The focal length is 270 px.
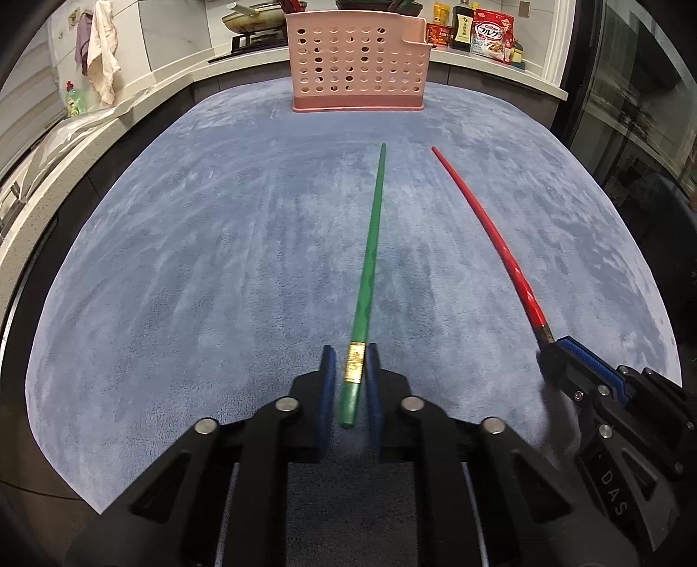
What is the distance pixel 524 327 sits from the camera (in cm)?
13.5

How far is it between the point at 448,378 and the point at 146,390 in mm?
163

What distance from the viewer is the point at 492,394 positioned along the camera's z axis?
0.114m

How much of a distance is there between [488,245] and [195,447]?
0.195 m

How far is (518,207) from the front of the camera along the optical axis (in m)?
0.196

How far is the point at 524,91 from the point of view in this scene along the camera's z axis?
615mm

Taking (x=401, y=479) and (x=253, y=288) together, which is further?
(x=253, y=288)

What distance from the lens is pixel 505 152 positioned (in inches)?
10.09

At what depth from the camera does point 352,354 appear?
126 millimetres

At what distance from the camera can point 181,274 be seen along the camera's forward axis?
0.496 ft

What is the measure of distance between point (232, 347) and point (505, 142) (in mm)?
375

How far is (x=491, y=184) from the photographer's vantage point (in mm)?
212

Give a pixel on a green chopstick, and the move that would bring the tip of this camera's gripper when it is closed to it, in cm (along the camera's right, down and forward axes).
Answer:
[370,253], offset (1.3, -5.3, 3.1)

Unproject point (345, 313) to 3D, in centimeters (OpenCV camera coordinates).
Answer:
(-0.2, 1.6, 13.9)

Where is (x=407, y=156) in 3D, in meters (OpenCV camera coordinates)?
(0.054, -0.119, 0.229)

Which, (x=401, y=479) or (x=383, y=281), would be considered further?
(x=383, y=281)

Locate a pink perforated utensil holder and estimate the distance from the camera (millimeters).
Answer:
(358, 57), 242 millimeters

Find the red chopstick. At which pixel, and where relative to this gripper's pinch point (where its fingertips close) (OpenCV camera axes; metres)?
[492,227], offset (0.108, -0.076, 0.047)

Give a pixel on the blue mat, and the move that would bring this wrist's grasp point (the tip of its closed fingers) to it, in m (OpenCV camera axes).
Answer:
(218, 262), offset (-0.083, -0.048, 0.026)

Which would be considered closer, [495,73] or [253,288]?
[253,288]

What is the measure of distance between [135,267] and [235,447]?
16.7 cm
